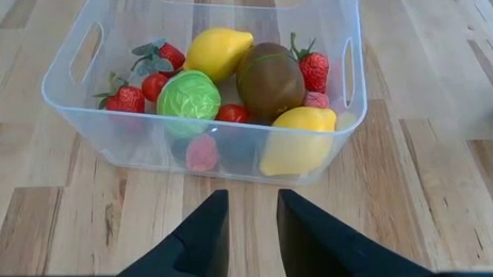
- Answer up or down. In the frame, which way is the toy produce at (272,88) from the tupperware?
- down
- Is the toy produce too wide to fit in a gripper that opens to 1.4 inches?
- yes
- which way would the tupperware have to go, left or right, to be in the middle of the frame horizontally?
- right
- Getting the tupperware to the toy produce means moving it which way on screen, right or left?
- right
